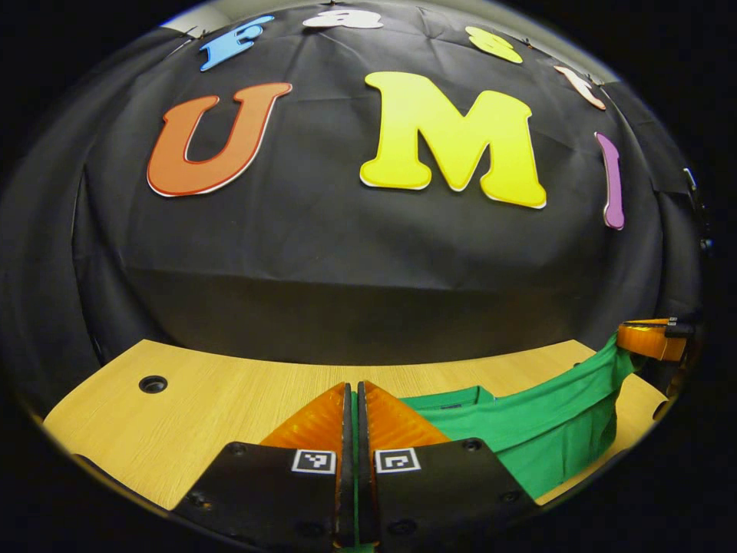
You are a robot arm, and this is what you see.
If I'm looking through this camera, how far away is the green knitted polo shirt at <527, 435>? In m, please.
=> 0.191 m
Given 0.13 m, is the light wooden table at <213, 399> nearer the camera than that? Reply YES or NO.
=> NO
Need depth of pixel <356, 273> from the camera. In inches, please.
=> 13.8 in
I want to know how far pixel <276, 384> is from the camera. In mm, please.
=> 308 mm
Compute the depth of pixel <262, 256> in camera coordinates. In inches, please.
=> 13.1 in
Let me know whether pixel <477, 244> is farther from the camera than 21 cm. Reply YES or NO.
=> YES
